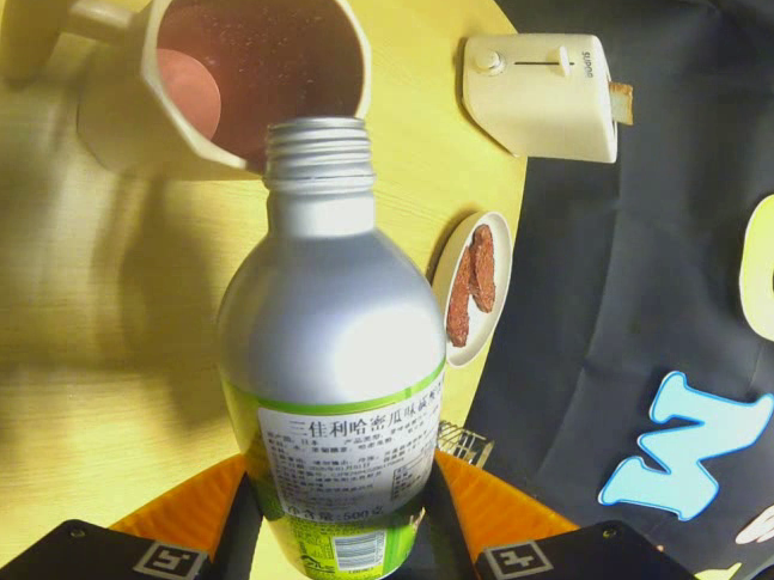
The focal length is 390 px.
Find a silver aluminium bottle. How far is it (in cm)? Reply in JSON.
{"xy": [333, 334], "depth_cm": 8.1}
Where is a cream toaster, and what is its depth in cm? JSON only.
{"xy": [544, 95], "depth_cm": 30.4}
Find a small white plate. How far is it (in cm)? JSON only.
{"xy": [473, 286], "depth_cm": 45.1}
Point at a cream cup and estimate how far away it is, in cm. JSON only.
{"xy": [239, 65], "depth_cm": 15.8}
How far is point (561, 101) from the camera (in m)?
0.30
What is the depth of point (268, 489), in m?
0.10
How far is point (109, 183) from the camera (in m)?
0.18
